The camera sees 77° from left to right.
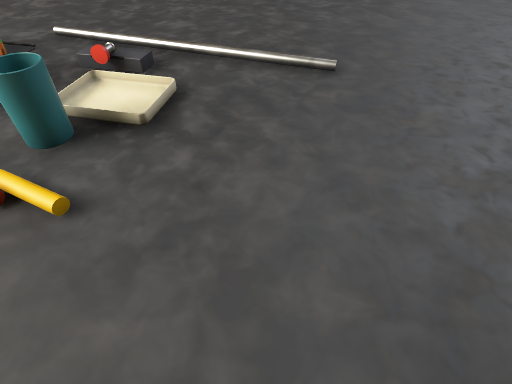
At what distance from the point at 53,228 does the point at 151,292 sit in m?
0.146

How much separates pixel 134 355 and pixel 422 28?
3.111ft

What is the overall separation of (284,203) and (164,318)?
0.178 meters

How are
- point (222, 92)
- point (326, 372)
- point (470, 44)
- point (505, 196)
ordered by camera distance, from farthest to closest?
1. point (470, 44)
2. point (222, 92)
3. point (505, 196)
4. point (326, 372)

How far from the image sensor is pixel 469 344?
26.2 centimetres

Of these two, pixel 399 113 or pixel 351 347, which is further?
pixel 399 113

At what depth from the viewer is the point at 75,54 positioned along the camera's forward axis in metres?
0.709

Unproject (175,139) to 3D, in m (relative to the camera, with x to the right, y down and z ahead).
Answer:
(-0.118, -0.077, 0.473)

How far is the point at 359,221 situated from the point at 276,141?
17.5 centimetres

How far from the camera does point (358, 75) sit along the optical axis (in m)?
0.627

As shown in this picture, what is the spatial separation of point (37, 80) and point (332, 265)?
1.365 feet

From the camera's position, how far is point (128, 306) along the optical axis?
0.287m

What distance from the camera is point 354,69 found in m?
0.648

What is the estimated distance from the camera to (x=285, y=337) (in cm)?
26.7

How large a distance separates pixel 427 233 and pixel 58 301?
1.209 ft

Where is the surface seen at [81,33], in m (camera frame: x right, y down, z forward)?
(-0.412, -0.375, 0.764)

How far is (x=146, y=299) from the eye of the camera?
0.291 meters

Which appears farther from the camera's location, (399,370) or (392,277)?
(392,277)

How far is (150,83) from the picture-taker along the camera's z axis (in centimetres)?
58.8

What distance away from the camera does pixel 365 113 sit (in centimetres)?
52.4

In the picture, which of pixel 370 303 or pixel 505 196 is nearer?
pixel 370 303

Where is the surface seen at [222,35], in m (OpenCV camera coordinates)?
(-0.082, -0.384, 0.794)

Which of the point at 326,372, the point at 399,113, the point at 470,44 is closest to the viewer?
the point at 326,372
